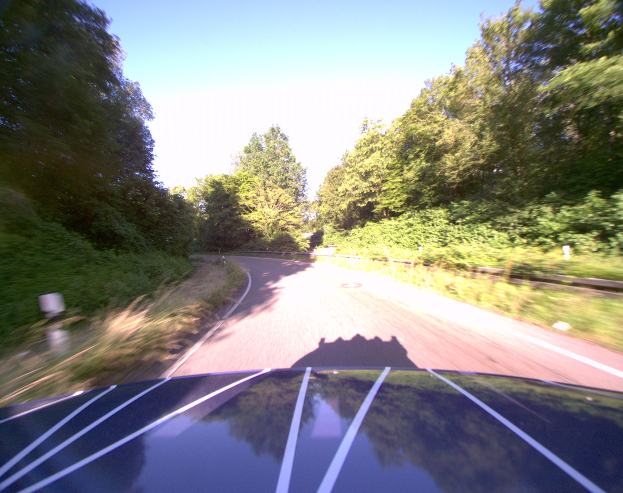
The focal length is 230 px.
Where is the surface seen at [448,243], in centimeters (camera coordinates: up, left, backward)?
(23, -1360, -2331)

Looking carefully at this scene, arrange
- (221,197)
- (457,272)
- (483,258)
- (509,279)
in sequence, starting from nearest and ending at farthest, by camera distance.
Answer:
(509,279) < (483,258) < (457,272) < (221,197)

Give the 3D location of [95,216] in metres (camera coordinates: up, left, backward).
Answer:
(1.69, 12.52, -13.42)

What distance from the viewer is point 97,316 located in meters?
6.04

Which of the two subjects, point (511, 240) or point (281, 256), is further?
point (281, 256)

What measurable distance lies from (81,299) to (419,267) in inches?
416

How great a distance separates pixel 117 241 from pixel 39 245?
6.37m

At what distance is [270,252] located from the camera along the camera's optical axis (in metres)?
31.0

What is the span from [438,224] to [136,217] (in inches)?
1074

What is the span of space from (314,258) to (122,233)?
13955 mm

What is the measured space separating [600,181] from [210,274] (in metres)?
26.5

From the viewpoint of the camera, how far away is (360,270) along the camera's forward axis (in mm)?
12663

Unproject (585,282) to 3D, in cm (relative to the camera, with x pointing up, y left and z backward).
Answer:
(-62, -472, -406)

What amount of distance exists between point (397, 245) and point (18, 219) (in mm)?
30480

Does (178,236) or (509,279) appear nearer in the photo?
(509,279)

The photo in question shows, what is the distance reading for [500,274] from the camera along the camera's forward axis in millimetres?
5970

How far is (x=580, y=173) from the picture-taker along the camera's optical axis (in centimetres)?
1954

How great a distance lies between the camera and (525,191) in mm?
18088

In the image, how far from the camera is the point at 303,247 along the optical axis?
40400mm

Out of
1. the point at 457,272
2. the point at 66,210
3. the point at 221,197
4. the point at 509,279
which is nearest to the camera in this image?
the point at 509,279

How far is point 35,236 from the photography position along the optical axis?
293 inches

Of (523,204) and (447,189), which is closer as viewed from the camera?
(523,204)

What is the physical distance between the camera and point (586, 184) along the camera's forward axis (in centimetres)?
1593
